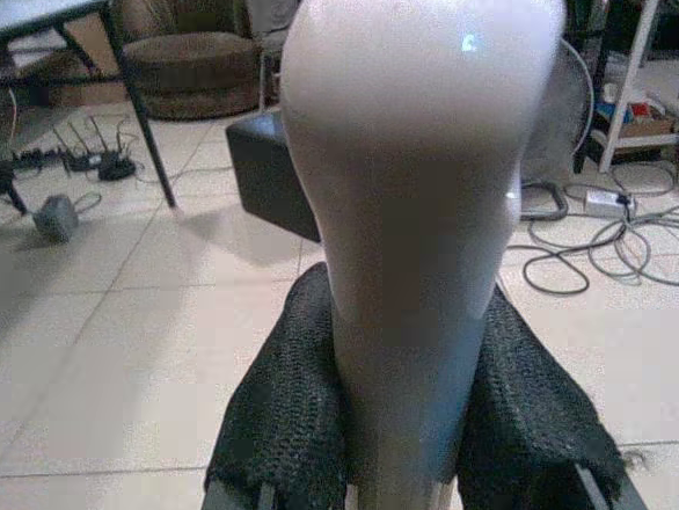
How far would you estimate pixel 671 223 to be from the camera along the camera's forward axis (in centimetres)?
128.9

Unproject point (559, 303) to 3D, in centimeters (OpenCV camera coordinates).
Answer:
(50.2, 11.1, 107.1)

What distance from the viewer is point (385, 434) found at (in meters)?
0.06

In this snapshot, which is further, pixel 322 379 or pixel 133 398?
pixel 133 398

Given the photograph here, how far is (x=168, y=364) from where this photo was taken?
1012 millimetres

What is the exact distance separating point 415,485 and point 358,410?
2.0 cm

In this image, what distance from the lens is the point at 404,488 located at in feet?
0.24

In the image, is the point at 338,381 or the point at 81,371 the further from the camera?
the point at 81,371

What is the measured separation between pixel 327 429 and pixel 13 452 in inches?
42.02

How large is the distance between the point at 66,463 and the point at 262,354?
0.98 meters

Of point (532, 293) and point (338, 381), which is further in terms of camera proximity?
point (532, 293)

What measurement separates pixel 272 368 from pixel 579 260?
4.215 ft

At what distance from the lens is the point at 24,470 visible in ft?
2.78

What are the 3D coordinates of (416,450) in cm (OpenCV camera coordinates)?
(1.1, 2.7, 6.6)

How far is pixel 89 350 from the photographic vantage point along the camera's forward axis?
1064 millimetres

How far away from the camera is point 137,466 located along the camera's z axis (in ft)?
2.73

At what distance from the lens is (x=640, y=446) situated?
79.4 centimetres

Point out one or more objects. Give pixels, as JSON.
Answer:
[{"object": "smooth shiny plastic broom handle", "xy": [420, 206]}]
